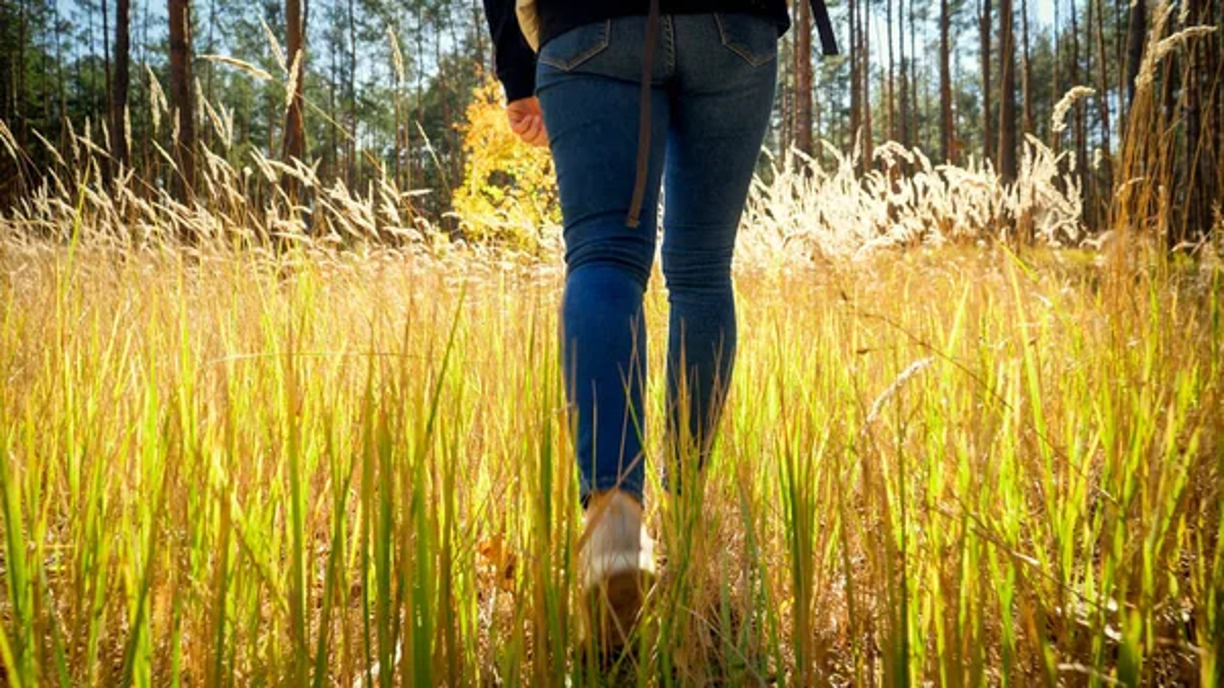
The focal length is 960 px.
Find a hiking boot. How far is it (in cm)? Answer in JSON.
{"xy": [615, 568], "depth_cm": 138.1}
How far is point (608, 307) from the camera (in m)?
1.57
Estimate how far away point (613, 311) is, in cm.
156.9
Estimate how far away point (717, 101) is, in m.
1.73
